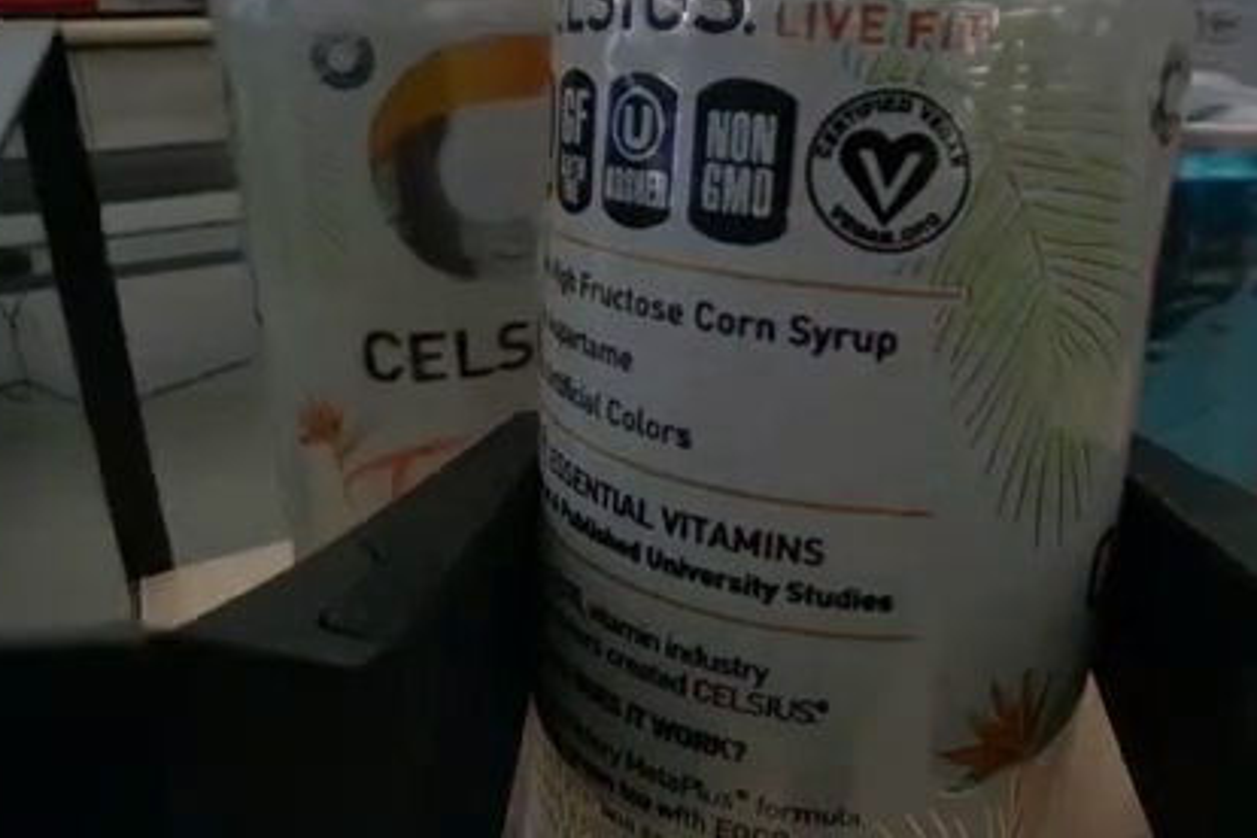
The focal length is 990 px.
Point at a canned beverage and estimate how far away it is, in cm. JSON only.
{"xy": [875, 22], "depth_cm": 6.5}
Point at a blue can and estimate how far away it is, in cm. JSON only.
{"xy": [1255, 189], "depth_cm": 12.8}
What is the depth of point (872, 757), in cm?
7.6
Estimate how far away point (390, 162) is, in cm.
11.6
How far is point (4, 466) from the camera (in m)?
1.843
